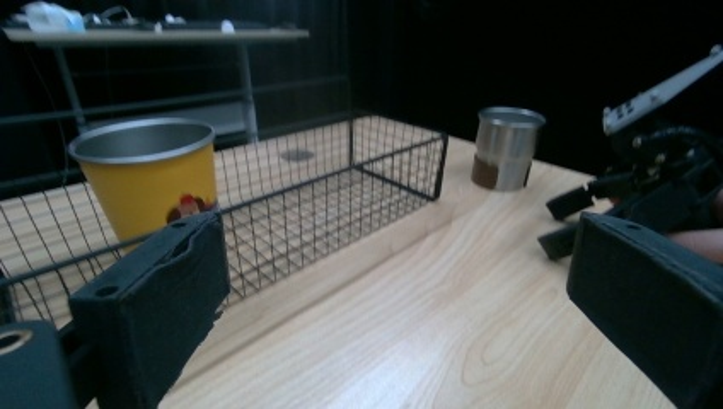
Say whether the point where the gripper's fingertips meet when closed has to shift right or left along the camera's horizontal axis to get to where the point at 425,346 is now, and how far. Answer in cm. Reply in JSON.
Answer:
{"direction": "right", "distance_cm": 3.2}

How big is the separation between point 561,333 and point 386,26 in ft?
4.807

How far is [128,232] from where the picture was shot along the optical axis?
23.7cm

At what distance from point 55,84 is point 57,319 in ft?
5.422

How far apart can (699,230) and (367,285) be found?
0.800 ft

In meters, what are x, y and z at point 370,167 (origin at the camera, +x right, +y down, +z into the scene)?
(0.012, -0.051, 0.506)

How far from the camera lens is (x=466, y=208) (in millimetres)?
412

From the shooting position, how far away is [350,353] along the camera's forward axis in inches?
9.26

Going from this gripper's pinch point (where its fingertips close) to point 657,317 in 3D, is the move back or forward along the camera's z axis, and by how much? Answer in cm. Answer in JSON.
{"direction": "back", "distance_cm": 4.7}

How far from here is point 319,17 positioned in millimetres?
2159

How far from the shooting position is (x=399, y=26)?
1.465 m

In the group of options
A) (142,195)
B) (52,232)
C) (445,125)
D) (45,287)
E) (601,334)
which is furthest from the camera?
(445,125)

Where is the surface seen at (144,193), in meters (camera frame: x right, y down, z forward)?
(-0.130, -0.007, 0.220)

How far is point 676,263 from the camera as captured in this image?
6.5 centimetres

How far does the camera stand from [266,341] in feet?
0.792

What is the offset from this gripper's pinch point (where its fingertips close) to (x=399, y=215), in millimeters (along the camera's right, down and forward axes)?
(31, 4, 278)

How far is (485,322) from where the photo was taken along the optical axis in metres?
0.261

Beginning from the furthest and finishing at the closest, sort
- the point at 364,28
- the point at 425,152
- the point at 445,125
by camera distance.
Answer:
the point at 364,28 → the point at 445,125 → the point at 425,152

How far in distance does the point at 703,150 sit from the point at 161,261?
34.8 cm

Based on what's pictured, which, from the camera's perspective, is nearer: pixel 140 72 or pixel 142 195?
pixel 142 195

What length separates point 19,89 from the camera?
116.9 centimetres

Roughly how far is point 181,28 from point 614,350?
1.621 m

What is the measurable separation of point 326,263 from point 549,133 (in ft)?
3.295

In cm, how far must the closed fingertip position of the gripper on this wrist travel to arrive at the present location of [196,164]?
17.0

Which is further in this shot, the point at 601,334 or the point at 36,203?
the point at 36,203

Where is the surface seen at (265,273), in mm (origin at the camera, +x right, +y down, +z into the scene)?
(-79, 56, 303)

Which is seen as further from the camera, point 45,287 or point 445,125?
point 445,125
